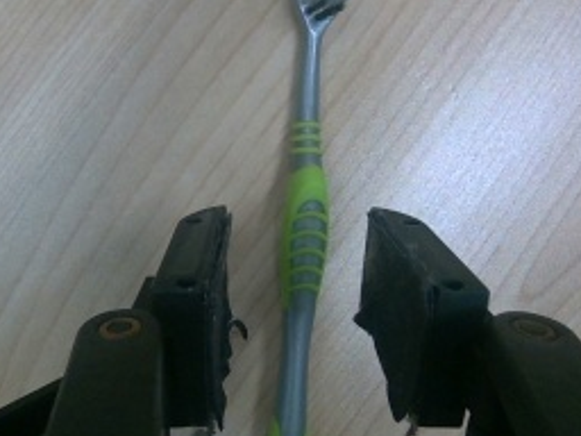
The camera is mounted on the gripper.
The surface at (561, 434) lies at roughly 5 cm from the camera.
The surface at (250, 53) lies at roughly 14 cm from the camera.
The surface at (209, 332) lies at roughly 8 cm from the camera.
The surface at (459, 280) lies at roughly 8 cm from the camera.
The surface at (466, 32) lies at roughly 14 cm from the camera.
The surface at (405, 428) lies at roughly 15 cm from the camera.
